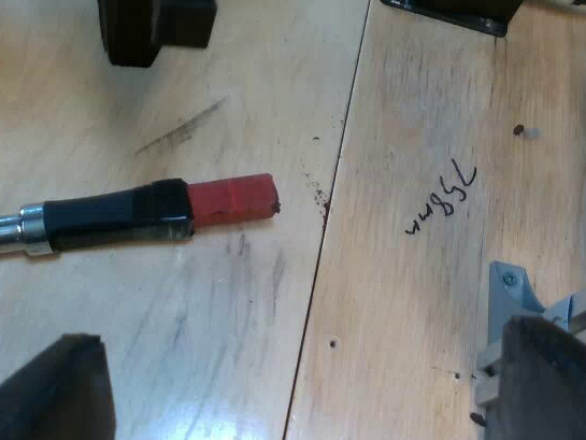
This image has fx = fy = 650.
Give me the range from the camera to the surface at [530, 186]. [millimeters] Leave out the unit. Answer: 414
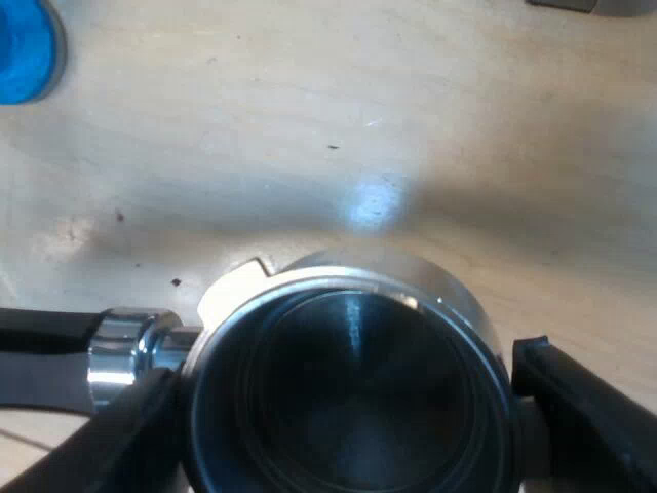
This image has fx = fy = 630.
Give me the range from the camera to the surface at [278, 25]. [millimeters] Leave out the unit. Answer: 256
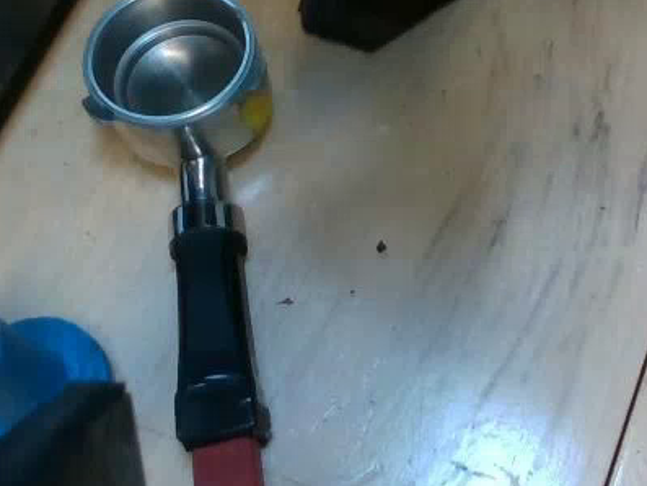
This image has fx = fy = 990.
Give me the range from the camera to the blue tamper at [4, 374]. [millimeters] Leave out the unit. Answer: 286
